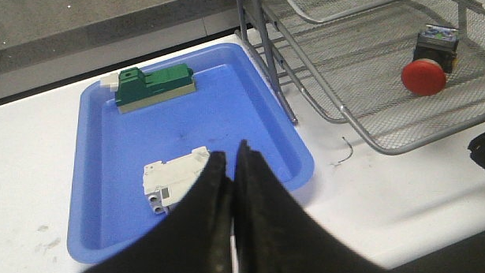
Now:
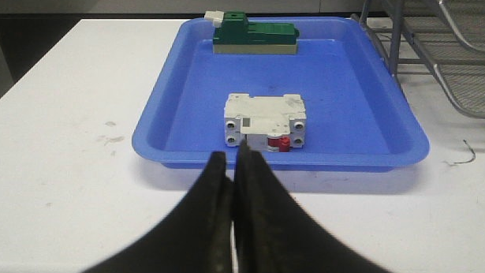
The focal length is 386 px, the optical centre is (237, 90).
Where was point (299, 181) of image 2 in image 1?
hidden
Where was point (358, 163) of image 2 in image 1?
hidden
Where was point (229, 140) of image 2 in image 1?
[156, 209]
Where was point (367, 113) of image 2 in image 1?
[266, 136]
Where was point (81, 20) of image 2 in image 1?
out of view
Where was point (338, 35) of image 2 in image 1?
[227, 60]
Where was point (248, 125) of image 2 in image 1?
[167, 195]
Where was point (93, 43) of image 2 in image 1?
out of view
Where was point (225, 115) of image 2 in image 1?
[146, 192]
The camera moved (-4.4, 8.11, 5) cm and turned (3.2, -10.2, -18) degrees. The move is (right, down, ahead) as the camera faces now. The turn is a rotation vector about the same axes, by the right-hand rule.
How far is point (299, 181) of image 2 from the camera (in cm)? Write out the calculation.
In image 1: hidden, so can't triangulate
Depth by eye ≈ 33.7 cm
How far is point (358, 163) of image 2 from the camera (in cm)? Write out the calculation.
In image 1: hidden, so can't triangulate
Depth by eye ≈ 31.6 cm
